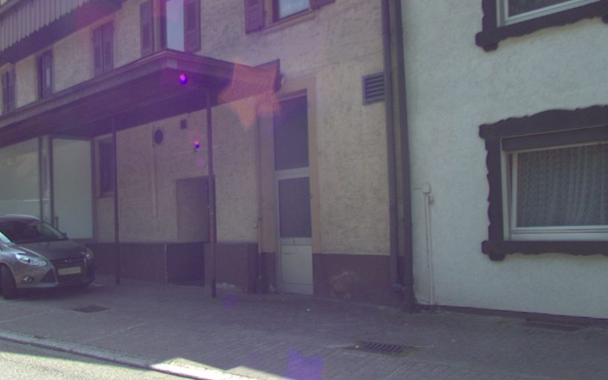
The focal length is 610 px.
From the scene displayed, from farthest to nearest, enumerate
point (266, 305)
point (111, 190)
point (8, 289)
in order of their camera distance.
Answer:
1. point (111, 190)
2. point (8, 289)
3. point (266, 305)

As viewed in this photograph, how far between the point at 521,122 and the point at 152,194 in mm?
7748

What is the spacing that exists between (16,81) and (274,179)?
11.0m

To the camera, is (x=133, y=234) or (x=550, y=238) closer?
(x=550, y=238)

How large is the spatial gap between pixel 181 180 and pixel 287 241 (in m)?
3.17

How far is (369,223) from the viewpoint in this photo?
9.48 meters

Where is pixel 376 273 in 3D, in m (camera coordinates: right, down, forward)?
(1.05, 1.20, 9.33)

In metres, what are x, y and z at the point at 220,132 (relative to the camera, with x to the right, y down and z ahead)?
(-1.60, -1.06, 11.52)

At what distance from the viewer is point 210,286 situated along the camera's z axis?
1121 cm

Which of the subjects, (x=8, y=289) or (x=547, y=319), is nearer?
(x=547, y=319)

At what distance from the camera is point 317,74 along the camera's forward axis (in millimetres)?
10067

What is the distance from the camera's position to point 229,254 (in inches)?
433

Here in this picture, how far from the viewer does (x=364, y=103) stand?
9.52 m

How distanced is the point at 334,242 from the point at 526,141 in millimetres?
3181

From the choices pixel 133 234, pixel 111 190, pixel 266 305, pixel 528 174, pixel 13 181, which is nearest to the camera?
pixel 528 174

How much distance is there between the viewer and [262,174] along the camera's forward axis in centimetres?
1084

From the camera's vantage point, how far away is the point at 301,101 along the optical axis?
34.9 feet

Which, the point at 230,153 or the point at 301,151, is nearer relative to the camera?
the point at 301,151

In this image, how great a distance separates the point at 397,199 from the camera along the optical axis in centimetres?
909

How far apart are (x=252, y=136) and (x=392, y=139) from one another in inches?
116

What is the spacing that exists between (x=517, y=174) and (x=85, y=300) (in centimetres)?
703

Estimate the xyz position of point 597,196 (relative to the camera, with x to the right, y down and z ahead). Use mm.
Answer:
(3431, 90, 7932)

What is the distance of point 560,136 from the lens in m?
7.83
